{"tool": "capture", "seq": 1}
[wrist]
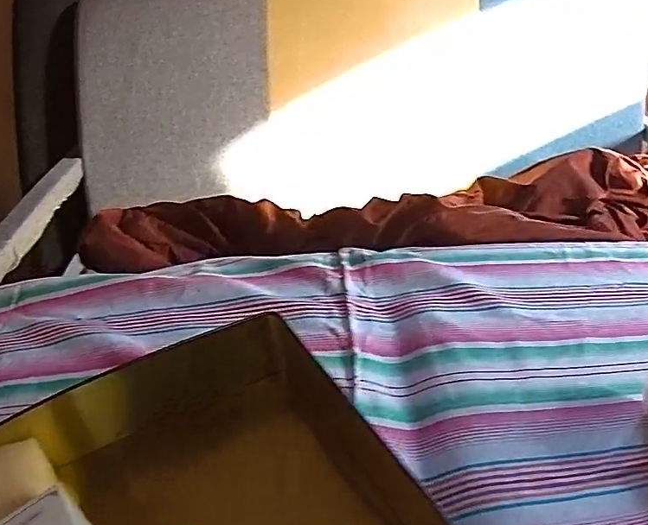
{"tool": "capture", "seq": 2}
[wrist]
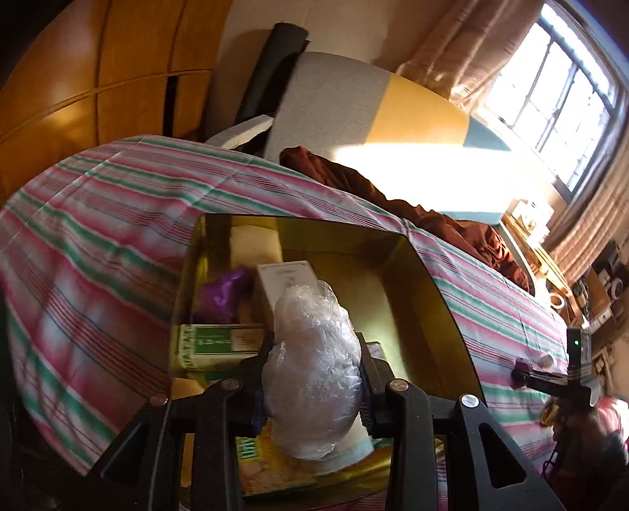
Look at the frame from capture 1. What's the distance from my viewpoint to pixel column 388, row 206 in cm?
51.8 centimeters
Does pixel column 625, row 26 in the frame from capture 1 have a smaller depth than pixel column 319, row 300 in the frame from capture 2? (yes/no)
no
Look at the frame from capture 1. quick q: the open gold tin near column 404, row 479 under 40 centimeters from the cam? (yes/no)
yes
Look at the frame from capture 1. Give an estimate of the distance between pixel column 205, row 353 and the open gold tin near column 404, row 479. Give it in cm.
15.6 centimeters
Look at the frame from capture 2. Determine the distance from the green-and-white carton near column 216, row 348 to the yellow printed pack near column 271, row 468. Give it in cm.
10.1 centimeters
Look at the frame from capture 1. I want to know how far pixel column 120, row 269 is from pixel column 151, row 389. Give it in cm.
25.5 centimeters
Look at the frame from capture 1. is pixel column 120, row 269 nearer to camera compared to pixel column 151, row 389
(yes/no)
no
